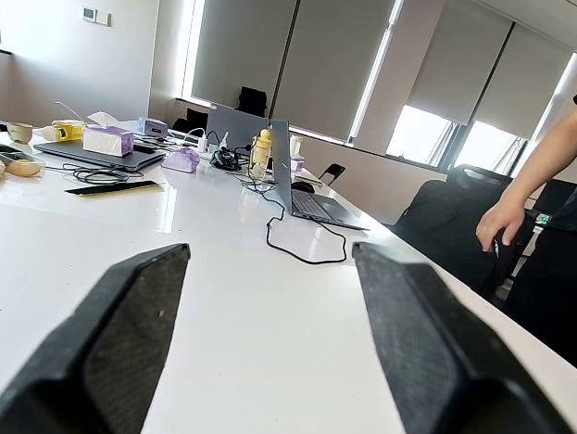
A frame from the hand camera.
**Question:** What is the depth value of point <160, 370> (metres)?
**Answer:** Around 0.078m

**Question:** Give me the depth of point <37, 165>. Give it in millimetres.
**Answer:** Around 527mm

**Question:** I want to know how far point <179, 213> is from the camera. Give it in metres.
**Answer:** Around 0.557m

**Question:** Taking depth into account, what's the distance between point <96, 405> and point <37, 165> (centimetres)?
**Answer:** Around 66.3cm

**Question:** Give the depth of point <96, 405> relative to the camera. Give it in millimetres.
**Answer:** Around 53mm

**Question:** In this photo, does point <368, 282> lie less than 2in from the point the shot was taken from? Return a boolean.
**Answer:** False

